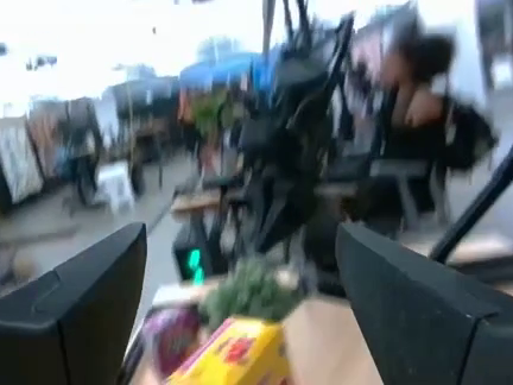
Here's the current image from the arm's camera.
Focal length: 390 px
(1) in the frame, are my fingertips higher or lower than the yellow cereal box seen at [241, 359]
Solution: higher
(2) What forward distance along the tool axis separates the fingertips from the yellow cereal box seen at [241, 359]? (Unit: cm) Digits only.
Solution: 7.1
